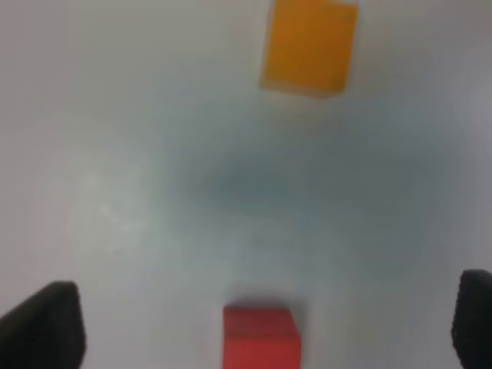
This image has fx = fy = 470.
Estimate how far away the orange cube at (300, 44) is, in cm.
22.4
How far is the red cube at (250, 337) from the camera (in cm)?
24.1
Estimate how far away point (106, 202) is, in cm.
25.9
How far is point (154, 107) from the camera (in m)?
0.258
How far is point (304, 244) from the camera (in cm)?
26.9
